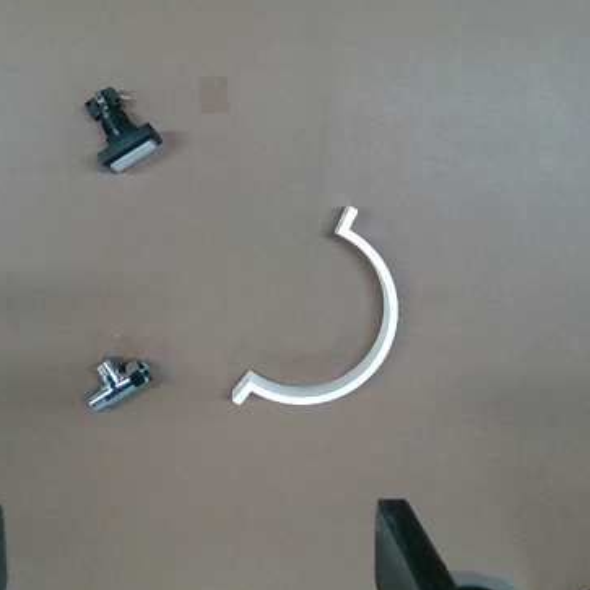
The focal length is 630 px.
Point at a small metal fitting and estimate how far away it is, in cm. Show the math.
Pixel: (121, 377)
Opposite edges: (103, 361), (125, 395)
Apparent size = sqrt((125 - 103)**2 + (395 - 361)**2) = 40 px
Physical size ~ 3.5 cm
Distance from the camera = focal length * physical size / apparent size = 630 * 3.5 / 40 = 55.1 cm
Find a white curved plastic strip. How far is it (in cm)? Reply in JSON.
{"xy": [286, 394], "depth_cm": 55.0}
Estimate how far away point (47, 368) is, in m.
0.561
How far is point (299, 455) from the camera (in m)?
0.568
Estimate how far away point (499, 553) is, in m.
0.578
